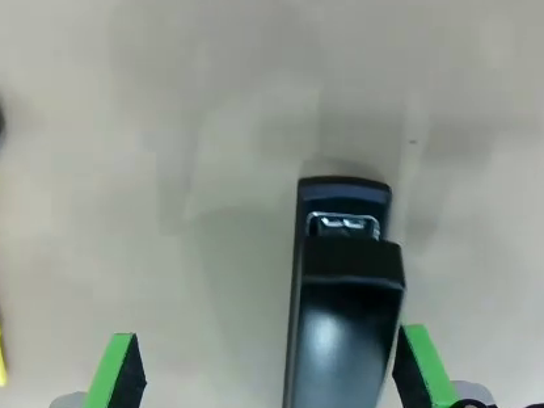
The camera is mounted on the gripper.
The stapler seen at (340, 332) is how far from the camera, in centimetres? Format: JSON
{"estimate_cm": 12.5}

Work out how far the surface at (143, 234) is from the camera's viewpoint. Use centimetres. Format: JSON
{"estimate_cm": 17.7}

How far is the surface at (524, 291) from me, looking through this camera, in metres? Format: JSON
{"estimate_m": 0.171}

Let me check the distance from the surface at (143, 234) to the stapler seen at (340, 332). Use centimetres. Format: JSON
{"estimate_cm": 8.8}

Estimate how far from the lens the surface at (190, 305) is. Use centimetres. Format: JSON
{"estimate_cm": 18.5}

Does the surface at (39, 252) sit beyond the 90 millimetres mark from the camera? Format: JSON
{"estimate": true}

